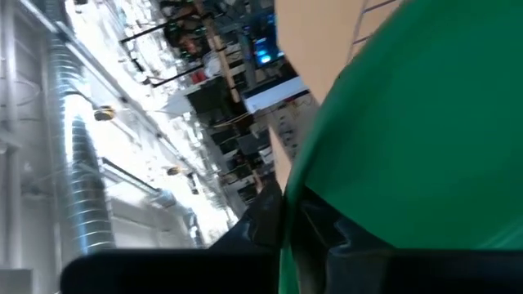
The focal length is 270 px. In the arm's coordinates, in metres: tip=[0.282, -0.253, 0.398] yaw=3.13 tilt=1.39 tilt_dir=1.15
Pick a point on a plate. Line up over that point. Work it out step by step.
Plate: pixel (424, 139)
Going straight down, the gripper lands at: (495, 92)
Gap right in the image ≈ 0.007 m (as if seen from straight overhead; perspective puts the point's pixel left of the landing spot)
Gap up in the image ≈ -0.014 m
Image right, in the arm's axes = (cos(yaw), sin(yaw)) = (cos(3.13), sin(3.13)) = (-1.000, 0.012)
Image up, in the arm's axes = (-sin(yaw), cos(yaw)) = (-0.012, -1.000)
Move = gap right × image right + gap up × image up = 0.007 × (-1.000, 0.012) + (-0.014) × (-0.012, -1.000) = (-0.007, 0.014) m
Goal = tip + move = (0.282, -0.253) + (-0.007, 0.014) = (0.275, -0.239) m
Distance to move = √((-0.007)² + 0.014²) = 0.016 m
Lined up before the move (within 0.02 m)? 0.016 < 0.02, so yes
